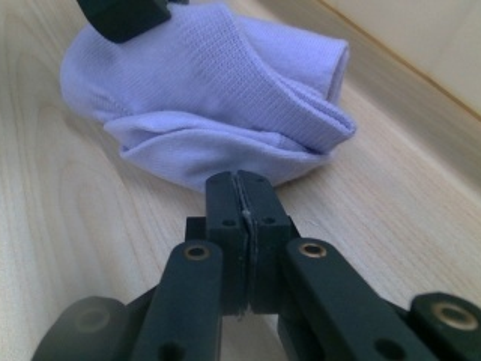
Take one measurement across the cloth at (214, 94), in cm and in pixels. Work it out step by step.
True span ≈ 9.9 cm
Edge pixels: (71, 106), (340, 85)
Span in the image = √((340 − 71)² + (106 − 85)²) = 270 px
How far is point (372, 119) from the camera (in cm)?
13.1
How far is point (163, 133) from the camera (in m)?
0.107
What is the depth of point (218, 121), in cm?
10.7
